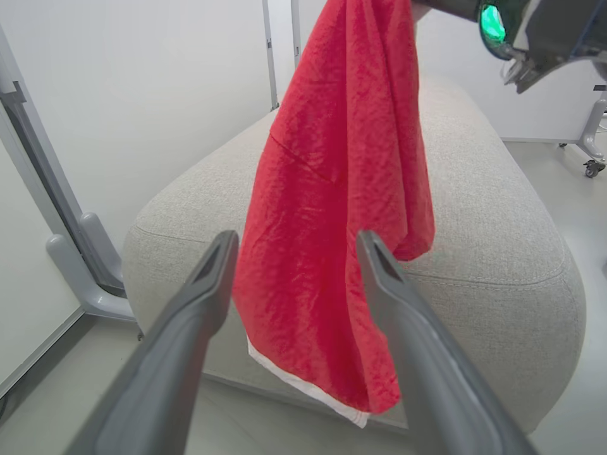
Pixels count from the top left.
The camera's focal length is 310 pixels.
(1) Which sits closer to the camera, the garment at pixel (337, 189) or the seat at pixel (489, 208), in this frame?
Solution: The garment.
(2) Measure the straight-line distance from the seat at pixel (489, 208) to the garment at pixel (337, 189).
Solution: 22.0 cm.
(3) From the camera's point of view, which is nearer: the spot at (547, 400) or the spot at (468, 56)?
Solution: The spot at (547, 400).
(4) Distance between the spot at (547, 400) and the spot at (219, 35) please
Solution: 120.4 cm.
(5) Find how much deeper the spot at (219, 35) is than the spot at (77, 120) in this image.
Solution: 41.9 cm.
